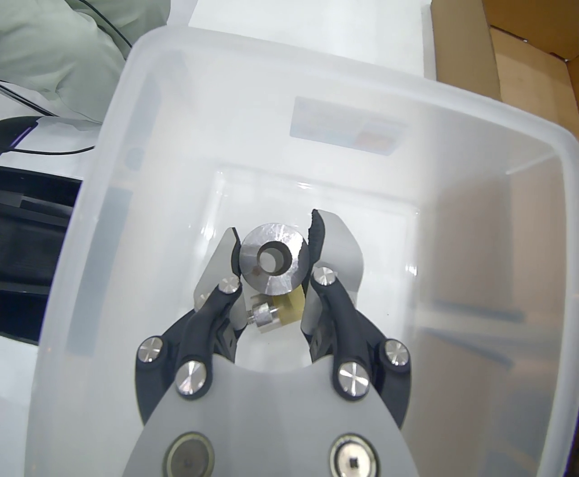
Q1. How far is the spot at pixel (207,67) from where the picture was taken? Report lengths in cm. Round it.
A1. 9 centimeters.

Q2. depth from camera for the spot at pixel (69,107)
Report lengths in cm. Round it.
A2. 37 centimeters.

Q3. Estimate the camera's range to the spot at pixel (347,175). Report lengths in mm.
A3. 160 millimeters.

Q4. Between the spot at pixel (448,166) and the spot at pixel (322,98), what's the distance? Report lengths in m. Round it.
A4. 0.09 meters.

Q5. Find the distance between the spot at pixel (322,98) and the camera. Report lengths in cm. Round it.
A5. 9 centimeters.

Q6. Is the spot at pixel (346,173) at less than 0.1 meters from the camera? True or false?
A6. False.

